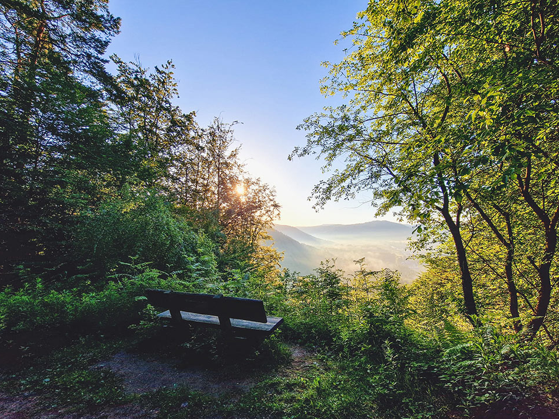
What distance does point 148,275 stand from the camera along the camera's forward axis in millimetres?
6027

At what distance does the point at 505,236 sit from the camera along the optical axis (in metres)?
7.87

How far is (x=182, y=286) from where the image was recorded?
20.7 ft

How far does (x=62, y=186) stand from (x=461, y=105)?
608 inches

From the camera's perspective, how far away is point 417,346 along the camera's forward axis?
3642mm

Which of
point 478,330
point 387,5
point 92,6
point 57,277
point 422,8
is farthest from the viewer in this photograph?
point 92,6

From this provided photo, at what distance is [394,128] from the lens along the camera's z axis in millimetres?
8110

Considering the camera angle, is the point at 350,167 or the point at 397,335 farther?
the point at 350,167

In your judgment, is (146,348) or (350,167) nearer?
(146,348)

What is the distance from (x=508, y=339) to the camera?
3.00 metres

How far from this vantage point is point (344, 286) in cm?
639

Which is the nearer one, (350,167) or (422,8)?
(422,8)

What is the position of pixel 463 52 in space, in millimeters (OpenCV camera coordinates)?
(5130, -4359, 5719)

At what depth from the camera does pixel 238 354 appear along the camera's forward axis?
13.0 ft

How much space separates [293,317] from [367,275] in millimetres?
2611

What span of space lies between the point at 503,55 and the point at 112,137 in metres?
16.1

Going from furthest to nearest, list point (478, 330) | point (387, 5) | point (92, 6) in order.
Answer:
point (92, 6) → point (387, 5) → point (478, 330)

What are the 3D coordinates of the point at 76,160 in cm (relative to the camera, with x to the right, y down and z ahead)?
(-949, -229, 994)

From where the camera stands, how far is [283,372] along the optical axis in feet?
11.8

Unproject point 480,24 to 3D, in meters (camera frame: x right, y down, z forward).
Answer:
(3.94, -3.61, 4.01)

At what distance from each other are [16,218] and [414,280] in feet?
71.6

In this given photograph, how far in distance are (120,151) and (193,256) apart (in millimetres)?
7589

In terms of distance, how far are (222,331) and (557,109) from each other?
6.94m
